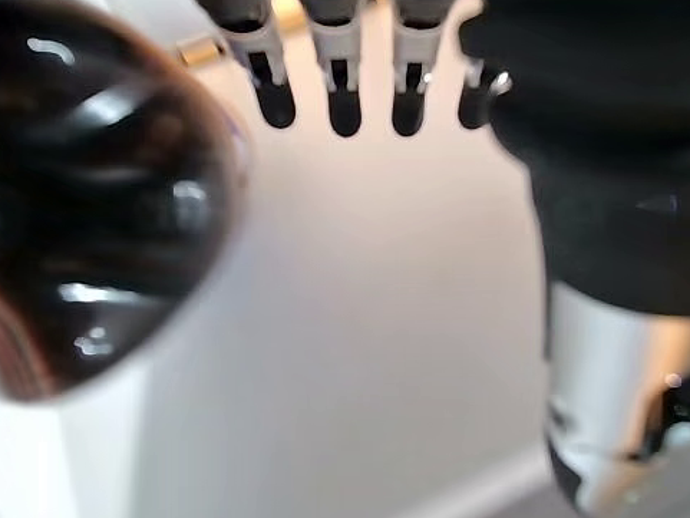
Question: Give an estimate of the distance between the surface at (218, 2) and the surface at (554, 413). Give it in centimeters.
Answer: 11

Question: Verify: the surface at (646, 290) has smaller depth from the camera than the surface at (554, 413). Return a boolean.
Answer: True

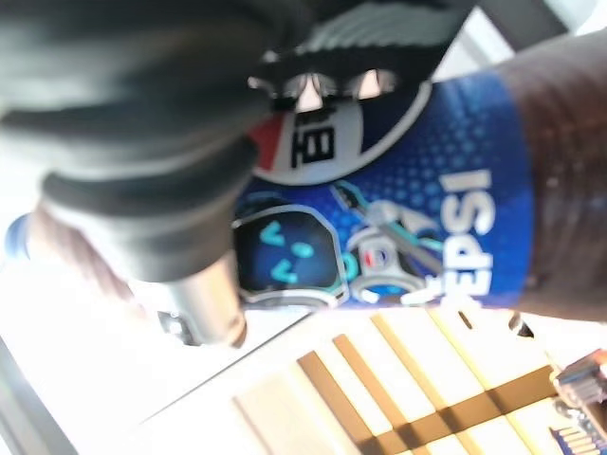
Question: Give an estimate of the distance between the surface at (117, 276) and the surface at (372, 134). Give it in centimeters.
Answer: 9

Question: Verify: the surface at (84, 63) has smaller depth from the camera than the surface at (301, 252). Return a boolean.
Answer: True

